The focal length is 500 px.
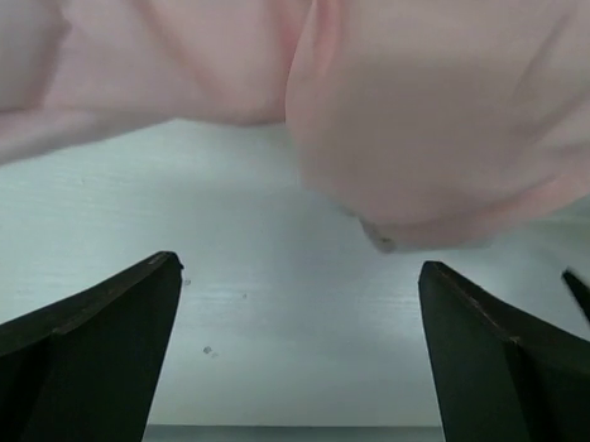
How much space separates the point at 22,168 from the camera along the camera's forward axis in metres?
0.231

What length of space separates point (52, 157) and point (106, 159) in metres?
0.024

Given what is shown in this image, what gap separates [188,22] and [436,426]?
0.252m

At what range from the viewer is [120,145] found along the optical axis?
0.763 ft

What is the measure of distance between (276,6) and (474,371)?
185mm

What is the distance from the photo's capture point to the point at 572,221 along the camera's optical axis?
261 mm

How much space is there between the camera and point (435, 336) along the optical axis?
12.7 centimetres

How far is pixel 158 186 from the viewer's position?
23.8 centimetres

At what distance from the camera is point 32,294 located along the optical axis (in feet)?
0.798

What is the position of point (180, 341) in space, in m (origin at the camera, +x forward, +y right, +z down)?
(0.256, -0.058, 0.061)

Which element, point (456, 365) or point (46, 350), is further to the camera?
point (456, 365)

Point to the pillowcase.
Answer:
(456,71)

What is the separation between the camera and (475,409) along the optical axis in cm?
9.5

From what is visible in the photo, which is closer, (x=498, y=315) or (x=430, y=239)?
(x=498, y=315)

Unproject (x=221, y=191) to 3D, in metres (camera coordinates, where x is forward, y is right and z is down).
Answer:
(0.241, -0.035, -0.014)

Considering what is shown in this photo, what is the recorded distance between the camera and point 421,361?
10.69 inches

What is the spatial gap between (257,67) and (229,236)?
82mm

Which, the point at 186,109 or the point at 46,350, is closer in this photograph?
the point at 46,350
